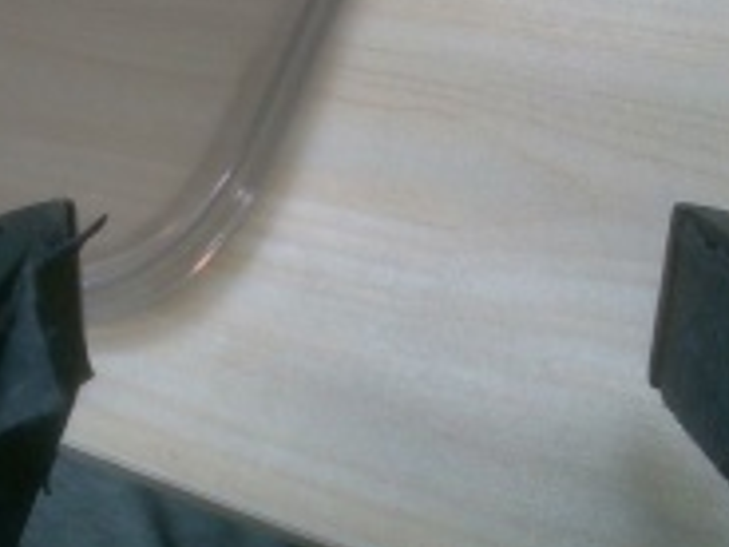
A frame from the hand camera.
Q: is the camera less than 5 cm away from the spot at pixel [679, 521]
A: no
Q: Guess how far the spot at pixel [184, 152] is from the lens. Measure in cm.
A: about 16.6 cm
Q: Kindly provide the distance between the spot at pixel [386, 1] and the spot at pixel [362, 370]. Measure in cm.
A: about 7.8 cm
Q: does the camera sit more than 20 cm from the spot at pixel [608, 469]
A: no
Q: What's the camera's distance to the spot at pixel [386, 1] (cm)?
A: about 17.4 cm
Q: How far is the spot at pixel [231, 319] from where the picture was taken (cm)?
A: about 15.0 cm
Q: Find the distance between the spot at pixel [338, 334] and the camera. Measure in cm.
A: about 14.6 cm
